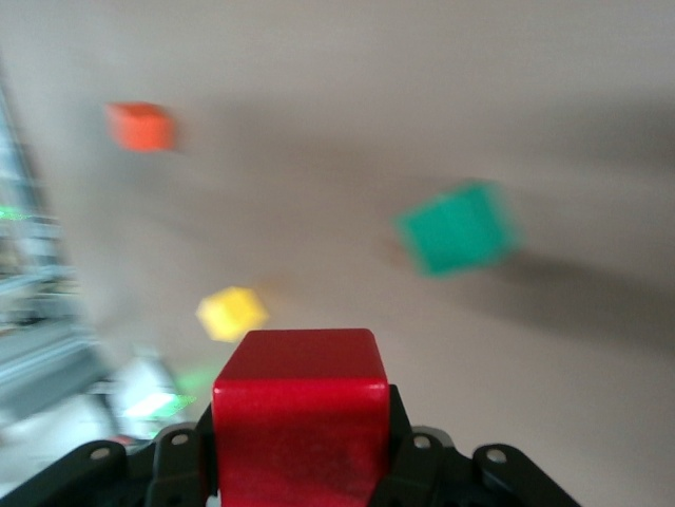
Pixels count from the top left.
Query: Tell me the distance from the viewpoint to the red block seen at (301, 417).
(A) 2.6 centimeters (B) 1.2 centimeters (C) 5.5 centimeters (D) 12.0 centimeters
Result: (D) 12.0 centimeters
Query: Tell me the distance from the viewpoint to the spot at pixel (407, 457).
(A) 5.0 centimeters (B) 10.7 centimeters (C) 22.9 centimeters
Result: (B) 10.7 centimeters
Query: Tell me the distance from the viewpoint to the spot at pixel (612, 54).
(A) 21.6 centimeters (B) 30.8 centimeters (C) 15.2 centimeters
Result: (A) 21.6 centimeters
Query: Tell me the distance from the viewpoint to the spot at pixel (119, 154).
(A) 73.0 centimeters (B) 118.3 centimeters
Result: (A) 73.0 centimeters
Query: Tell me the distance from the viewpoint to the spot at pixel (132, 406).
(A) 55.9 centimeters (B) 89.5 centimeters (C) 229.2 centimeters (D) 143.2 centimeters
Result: (B) 89.5 centimeters
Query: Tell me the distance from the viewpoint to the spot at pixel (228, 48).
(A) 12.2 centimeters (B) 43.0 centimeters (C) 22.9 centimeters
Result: (B) 43.0 centimeters
